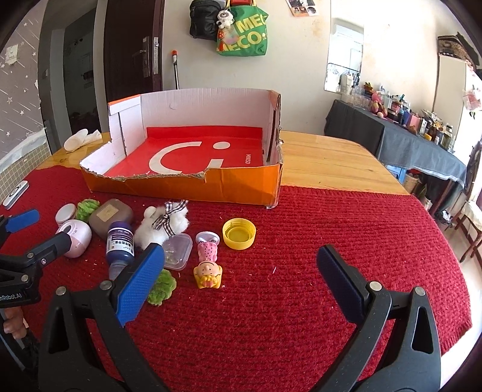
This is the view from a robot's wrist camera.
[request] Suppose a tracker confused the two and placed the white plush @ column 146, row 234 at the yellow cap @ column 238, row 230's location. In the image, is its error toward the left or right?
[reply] right
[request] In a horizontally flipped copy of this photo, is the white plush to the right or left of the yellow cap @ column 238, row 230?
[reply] right
